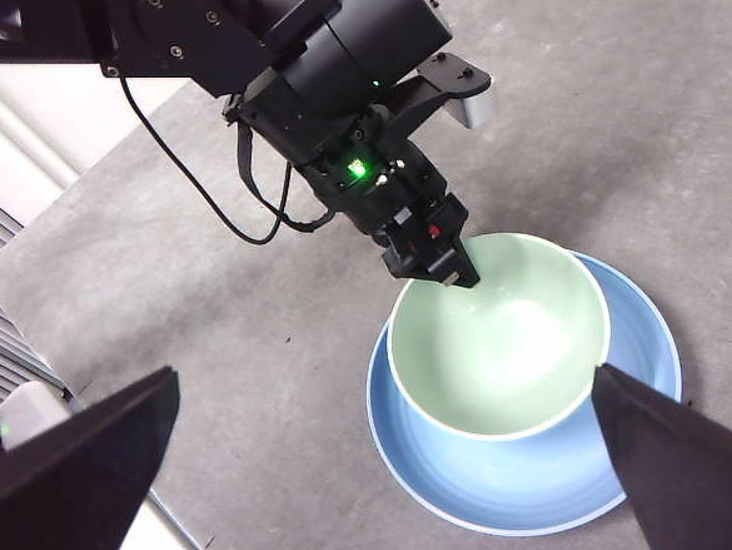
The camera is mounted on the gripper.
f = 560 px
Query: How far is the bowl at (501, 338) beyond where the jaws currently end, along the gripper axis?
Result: about 23.2 cm
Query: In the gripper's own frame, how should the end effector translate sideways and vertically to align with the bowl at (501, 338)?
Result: 7.8 cm right; 12.5 cm down
